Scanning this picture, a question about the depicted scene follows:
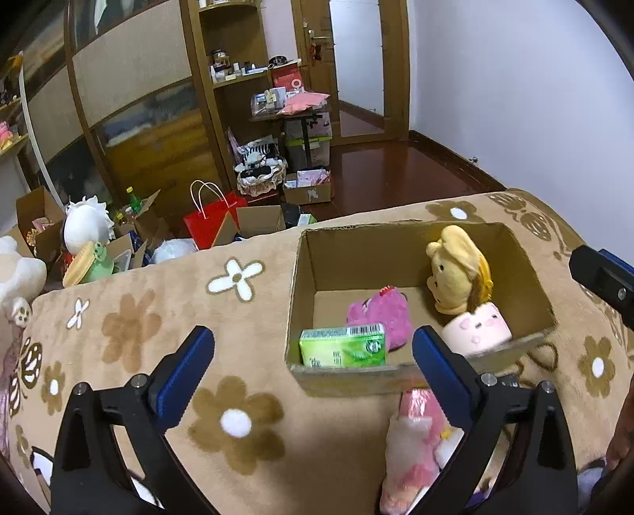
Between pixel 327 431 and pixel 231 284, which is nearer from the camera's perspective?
pixel 327 431

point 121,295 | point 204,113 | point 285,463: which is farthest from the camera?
point 204,113

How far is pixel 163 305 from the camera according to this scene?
0.332 meters

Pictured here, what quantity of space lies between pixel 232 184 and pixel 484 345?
4.182 ft

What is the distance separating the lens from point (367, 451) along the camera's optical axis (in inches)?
7.17

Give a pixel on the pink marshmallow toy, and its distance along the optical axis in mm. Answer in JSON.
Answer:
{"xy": [475, 333], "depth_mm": 196}

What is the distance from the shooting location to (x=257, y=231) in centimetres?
83.8

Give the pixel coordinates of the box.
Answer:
[527, 273]

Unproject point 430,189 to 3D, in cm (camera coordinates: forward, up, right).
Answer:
(135.0, 43.0, 72.1)

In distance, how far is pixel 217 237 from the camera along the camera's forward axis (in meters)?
0.713

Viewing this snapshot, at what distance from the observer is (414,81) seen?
1529 millimetres

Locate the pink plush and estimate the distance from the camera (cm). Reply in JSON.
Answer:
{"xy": [380, 313], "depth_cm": 24.1}

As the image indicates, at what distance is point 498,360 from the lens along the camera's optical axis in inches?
6.40

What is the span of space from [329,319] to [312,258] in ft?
0.257

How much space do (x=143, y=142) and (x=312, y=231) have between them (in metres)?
1.320

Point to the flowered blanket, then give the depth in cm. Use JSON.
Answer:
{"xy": [130, 328], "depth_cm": 30.3}

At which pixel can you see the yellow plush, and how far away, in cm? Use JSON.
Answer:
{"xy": [462, 269], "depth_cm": 20.3}

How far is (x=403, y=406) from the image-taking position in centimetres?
19.8

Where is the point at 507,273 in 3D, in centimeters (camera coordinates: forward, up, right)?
(22.0, -1.7, 22.7)

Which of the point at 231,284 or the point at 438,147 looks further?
the point at 438,147

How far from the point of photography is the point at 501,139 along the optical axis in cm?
101.5

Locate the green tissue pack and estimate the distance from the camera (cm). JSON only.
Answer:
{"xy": [342, 350], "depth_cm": 19.2}

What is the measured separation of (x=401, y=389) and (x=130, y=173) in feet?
5.021
